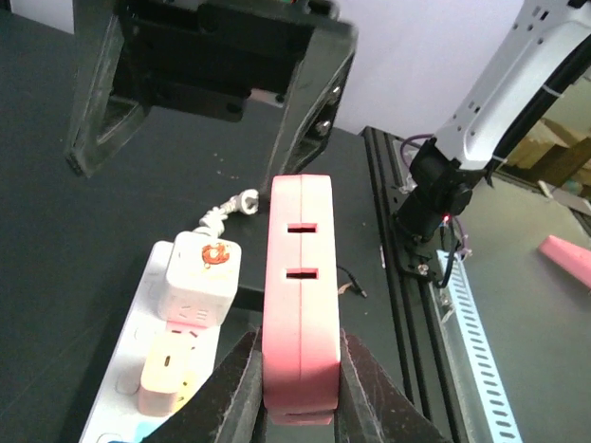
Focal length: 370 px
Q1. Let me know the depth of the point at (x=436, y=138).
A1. Roughly 49.2 cm.

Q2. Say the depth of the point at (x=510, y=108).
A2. It's roughly 41.6 cm from the lens.

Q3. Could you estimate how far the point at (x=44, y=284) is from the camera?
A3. Roughly 33.5 cm.

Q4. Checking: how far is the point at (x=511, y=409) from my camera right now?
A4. The depth is 41.6 cm.

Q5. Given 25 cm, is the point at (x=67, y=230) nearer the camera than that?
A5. no

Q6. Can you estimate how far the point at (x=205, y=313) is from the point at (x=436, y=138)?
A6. Close to 37.0 cm.

